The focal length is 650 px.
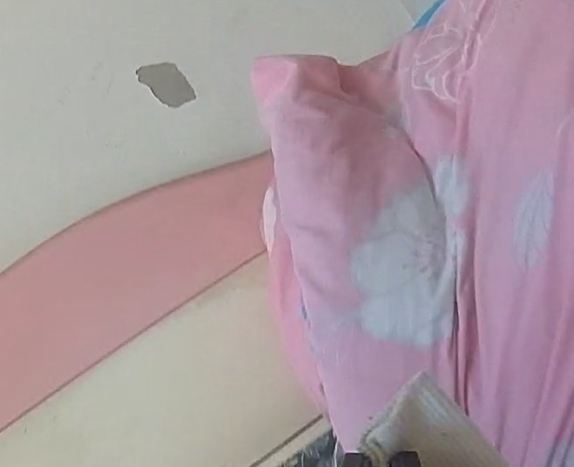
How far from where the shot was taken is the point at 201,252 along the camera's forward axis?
791mm

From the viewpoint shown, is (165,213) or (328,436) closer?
(328,436)

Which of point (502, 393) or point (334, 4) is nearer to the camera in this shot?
point (502, 393)

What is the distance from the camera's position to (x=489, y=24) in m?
0.47

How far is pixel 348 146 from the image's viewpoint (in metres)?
0.51

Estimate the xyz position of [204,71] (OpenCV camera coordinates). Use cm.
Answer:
(-12.2, -23.3, 91.5)

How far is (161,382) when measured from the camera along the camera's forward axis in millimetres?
725

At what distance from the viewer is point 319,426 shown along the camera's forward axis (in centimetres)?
58.1

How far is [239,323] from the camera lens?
2.463ft

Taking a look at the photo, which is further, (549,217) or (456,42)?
(456,42)

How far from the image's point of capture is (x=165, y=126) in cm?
88.4

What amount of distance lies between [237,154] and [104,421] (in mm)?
395

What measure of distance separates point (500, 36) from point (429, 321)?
0.22 metres

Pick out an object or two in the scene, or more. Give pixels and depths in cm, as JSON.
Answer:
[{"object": "pink headboard", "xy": [59, 294], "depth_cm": 76.0}]

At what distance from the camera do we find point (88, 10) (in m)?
0.90

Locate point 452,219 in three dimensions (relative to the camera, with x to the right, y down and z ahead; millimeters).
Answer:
(114, -11, 443)

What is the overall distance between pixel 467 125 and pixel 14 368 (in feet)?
1.90

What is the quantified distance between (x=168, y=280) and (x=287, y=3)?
1.558 ft
